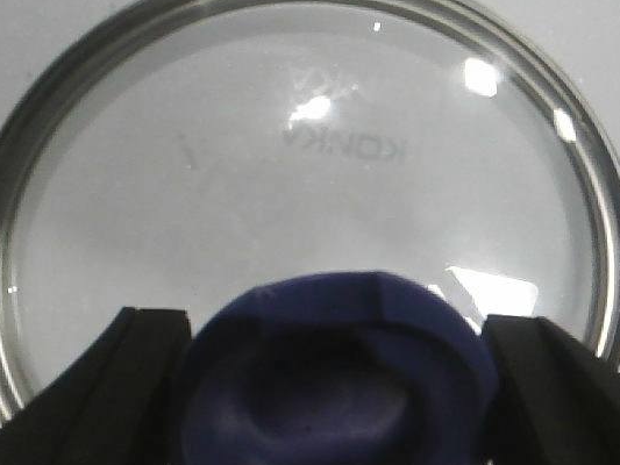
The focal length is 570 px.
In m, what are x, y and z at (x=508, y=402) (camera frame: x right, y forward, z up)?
(0.032, 0.092, -0.027)

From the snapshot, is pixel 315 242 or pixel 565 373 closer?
pixel 565 373

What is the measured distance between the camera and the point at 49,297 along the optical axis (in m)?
0.16

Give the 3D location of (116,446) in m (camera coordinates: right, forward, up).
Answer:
(-0.025, 0.076, -0.028)

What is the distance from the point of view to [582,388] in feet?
0.28

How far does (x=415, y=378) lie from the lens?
0.09 meters

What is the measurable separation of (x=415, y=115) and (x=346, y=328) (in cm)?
8.0

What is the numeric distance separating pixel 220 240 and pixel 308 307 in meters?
0.07

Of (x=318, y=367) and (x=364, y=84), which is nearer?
(x=318, y=367)

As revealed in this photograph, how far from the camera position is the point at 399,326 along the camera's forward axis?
0.297ft

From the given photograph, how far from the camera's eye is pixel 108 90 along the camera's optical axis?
146mm

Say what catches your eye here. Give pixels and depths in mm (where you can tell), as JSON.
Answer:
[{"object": "flared blue knob", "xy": [330, 401], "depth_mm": 95}, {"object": "glass lid", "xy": [308, 167]}]

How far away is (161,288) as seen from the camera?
0.16m

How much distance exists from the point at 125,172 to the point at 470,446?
0.11 meters

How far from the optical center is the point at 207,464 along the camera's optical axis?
0.09m

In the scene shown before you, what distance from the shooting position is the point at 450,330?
3.59 inches

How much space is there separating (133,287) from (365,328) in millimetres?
89
